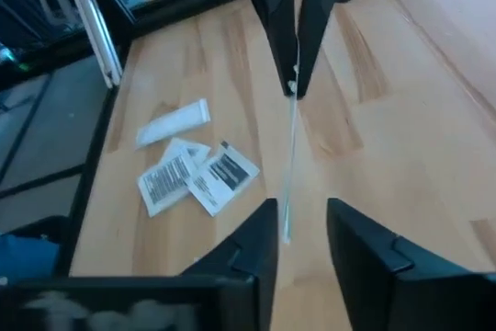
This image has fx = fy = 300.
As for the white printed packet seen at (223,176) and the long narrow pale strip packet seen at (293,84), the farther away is the white printed packet.
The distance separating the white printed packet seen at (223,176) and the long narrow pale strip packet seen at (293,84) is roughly 148 millimeters.
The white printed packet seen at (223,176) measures 55 millimeters across.
